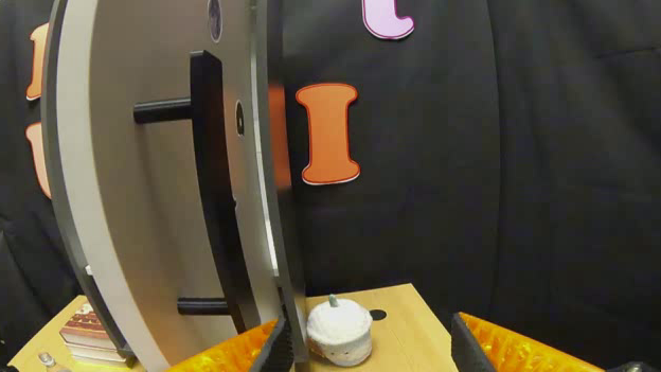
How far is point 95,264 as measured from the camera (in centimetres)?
9.3

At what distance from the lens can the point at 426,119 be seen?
0.89 meters

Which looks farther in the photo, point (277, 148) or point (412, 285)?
point (412, 285)

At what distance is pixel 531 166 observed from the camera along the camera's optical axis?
0.82m

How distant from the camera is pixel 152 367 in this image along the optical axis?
0.349ft

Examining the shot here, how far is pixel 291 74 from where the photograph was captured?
837 millimetres

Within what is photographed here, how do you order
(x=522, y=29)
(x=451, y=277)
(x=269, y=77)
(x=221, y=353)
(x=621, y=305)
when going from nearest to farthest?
(x=221, y=353) → (x=269, y=77) → (x=621, y=305) → (x=522, y=29) → (x=451, y=277)

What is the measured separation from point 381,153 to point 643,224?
701 mm

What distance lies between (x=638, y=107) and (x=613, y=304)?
0.53 meters

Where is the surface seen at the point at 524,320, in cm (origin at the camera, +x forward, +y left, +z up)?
(86.0, -59.3, -49.4)

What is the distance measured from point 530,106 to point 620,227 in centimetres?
45.0

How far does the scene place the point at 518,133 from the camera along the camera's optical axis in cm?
85.4

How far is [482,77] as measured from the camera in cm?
87.5

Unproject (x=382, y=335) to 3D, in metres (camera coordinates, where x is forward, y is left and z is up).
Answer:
(0.711, -0.113, -0.396)

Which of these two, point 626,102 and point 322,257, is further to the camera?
point 322,257

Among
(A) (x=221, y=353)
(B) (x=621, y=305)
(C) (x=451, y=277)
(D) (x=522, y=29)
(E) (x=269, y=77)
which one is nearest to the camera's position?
(A) (x=221, y=353)

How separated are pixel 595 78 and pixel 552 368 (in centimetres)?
81.7

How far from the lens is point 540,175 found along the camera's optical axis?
2.599ft

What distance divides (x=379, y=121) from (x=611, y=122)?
23.66 inches

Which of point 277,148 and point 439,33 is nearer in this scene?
point 277,148

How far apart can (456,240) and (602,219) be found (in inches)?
17.60

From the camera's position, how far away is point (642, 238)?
49.0cm

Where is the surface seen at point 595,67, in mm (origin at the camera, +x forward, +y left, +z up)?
(565, -615, 310)
